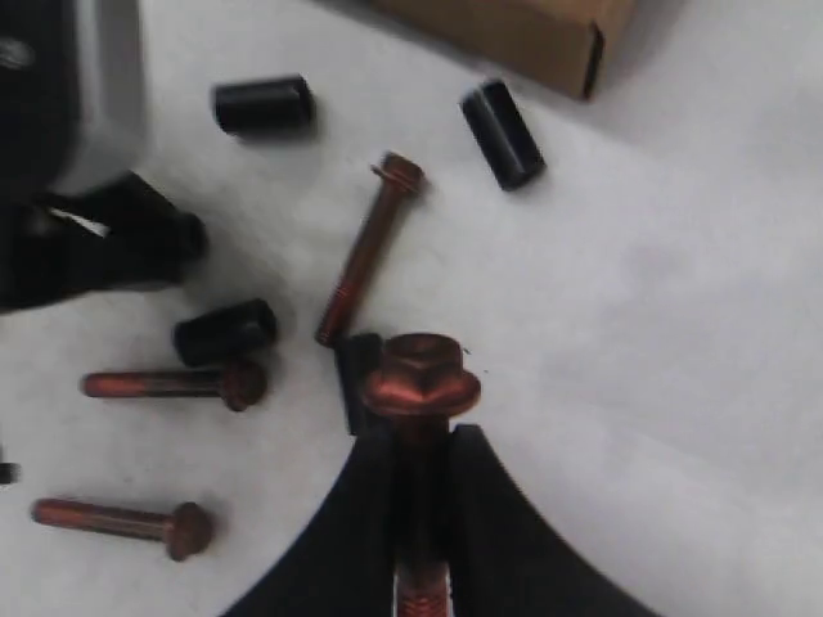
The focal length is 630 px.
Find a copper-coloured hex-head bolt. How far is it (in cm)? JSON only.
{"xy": [241, 384], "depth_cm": 23.9}
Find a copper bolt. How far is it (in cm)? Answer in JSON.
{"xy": [421, 386], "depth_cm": 9.6}
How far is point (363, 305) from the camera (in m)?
0.248
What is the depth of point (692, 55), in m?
0.245
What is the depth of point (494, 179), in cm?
24.8
